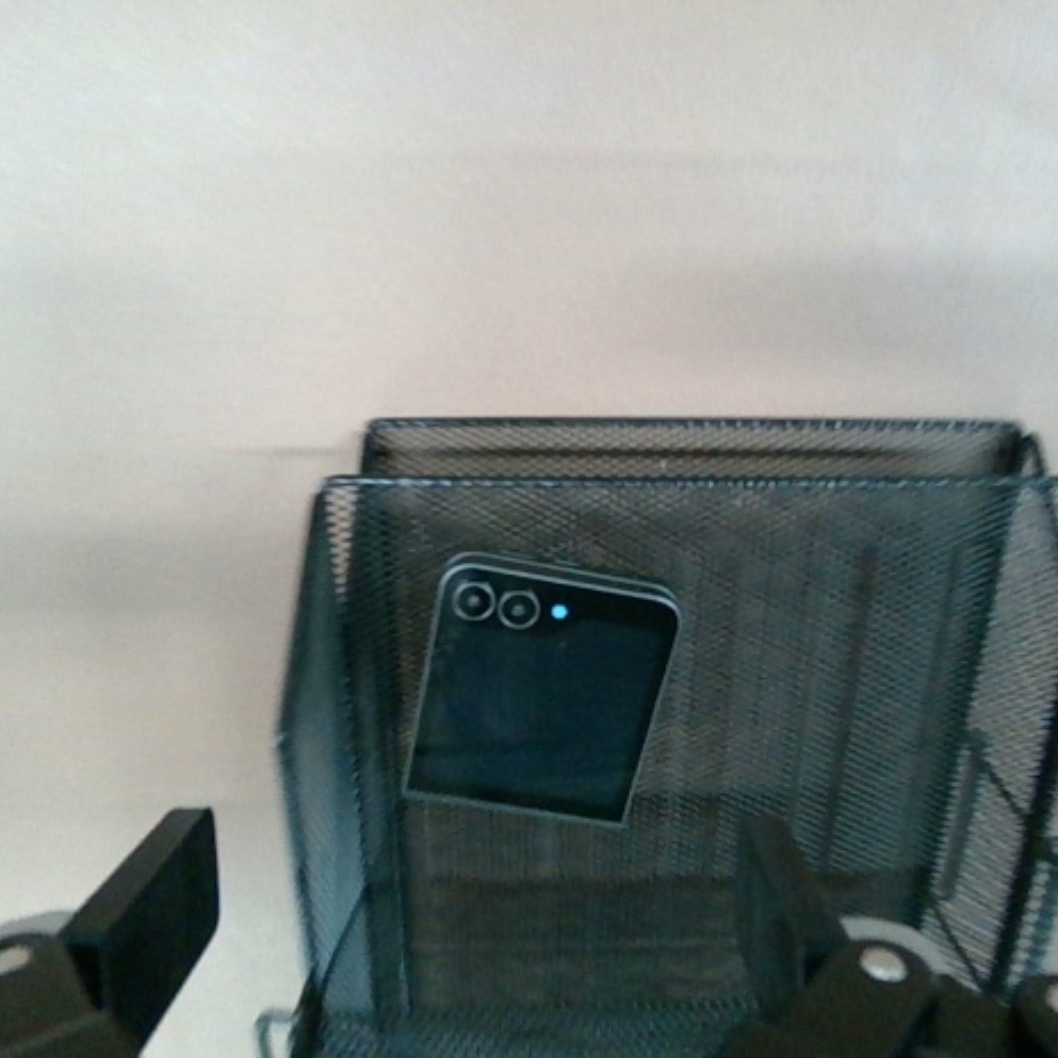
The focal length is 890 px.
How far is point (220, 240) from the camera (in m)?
0.297
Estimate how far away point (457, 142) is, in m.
0.289
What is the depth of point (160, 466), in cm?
32.4
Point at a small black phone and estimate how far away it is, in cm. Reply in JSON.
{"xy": [539, 689], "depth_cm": 26.7}
